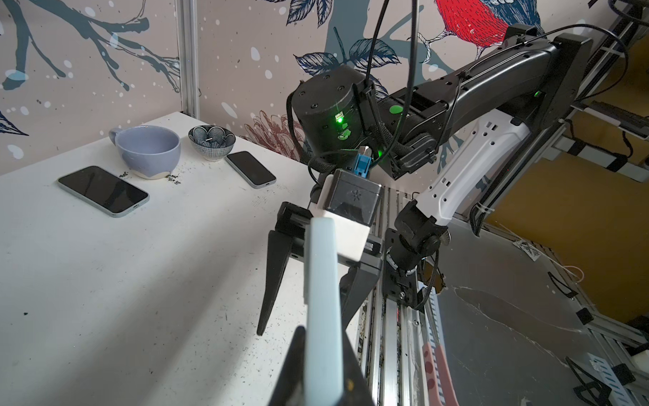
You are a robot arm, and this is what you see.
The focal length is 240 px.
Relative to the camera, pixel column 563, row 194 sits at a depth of 29.0 inches.
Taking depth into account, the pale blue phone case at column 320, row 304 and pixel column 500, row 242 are 34.5 inches apart.
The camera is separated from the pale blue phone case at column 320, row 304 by 2.9 inches.
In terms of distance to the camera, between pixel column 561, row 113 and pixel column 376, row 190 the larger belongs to pixel column 561, row 113.
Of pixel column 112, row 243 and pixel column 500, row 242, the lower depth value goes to pixel column 112, row 243.
